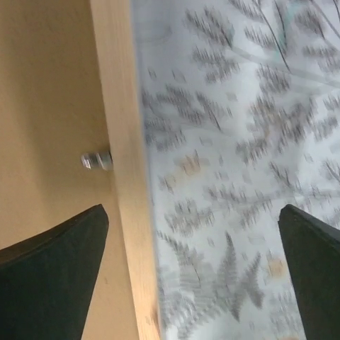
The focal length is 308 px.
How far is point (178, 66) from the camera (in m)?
0.151
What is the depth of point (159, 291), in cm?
20.8
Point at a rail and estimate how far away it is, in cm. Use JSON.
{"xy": [120, 141], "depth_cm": 15.5}
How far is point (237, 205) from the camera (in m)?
0.185
